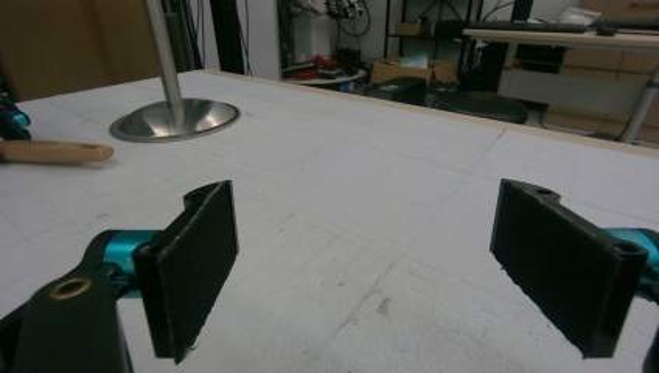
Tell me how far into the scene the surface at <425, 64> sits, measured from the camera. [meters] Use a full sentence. The surface at <425, 64> sits 2.806 meters from the camera.
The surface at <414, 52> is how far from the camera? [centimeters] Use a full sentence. The camera sees the surface at <414, 52> at a depth of 346.8 centimeters.
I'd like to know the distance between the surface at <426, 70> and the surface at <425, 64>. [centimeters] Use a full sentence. A string stretched from the surface at <426, 70> to the surface at <425, 64> would measure 27.2 centimeters.
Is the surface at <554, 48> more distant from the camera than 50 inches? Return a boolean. True
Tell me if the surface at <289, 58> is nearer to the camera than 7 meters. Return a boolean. True
